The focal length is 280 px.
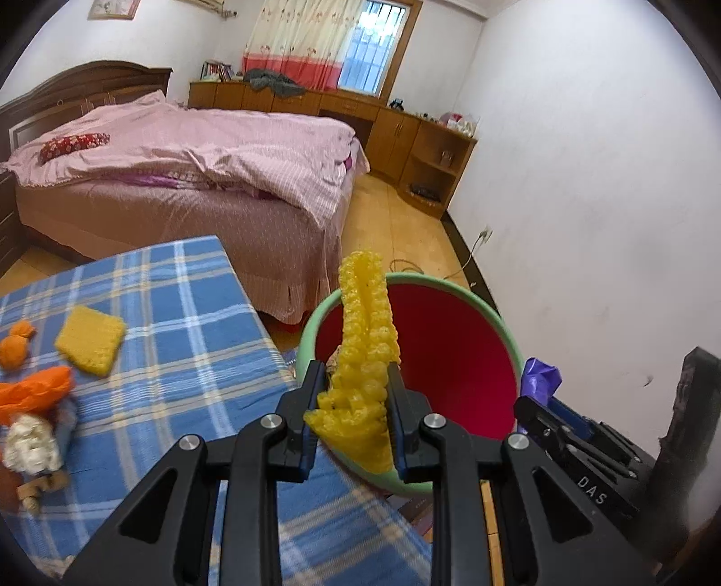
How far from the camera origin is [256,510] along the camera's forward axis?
0.042 m

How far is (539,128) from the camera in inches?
41.08

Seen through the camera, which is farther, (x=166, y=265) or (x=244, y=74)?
(x=244, y=74)

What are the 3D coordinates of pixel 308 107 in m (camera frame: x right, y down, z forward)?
(-0.506, -1.995, 2.371)

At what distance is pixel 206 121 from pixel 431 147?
189.7 cm

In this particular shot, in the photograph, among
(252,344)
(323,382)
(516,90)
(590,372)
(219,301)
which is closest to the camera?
(323,382)

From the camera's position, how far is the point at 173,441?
14.6 cm

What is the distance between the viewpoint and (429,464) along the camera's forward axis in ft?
0.209

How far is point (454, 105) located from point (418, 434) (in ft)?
11.185

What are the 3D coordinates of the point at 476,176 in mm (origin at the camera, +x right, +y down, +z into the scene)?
(882, -906, 1777)

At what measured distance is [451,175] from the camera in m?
2.192

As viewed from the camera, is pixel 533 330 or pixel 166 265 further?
pixel 533 330

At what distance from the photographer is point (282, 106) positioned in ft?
7.695

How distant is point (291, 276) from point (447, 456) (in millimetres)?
725

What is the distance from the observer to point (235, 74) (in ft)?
7.456

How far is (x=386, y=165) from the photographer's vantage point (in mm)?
2643

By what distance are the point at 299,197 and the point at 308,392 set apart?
0.634 meters

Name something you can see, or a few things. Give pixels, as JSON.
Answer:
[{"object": "orange bag", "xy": [34, 390]}, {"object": "white wad", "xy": [29, 444]}, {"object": "yellow sponge", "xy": [90, 341]}, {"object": "yellow foam net", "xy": [365, 343]}]
